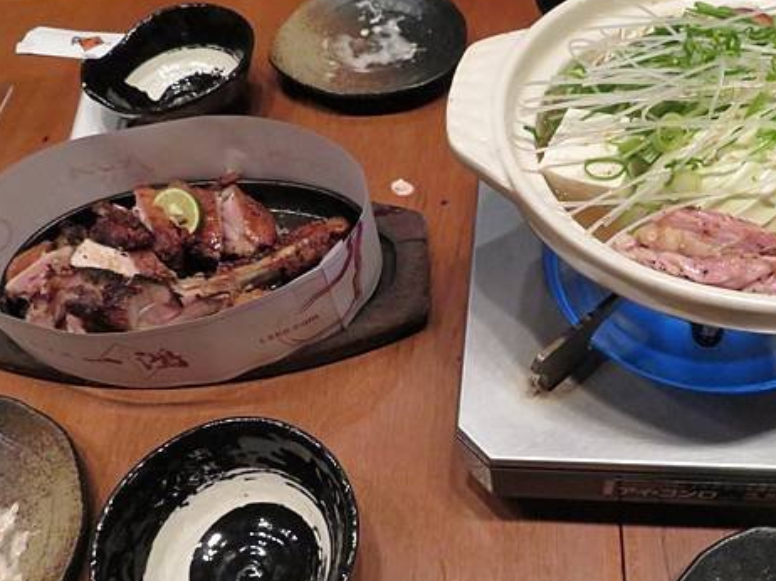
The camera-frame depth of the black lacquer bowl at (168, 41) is 100 centimetres.
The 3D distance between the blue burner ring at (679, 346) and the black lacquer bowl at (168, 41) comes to 50 centimetres.
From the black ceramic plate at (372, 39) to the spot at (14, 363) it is 37 centimetres.
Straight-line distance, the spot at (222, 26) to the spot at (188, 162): 16 centimetres.
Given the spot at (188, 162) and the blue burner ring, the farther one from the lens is the spot at (188, 162).
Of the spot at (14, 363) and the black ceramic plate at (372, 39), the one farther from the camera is the black ceramic plate at (372, 39).
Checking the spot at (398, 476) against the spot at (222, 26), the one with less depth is the spot at (398, 476).
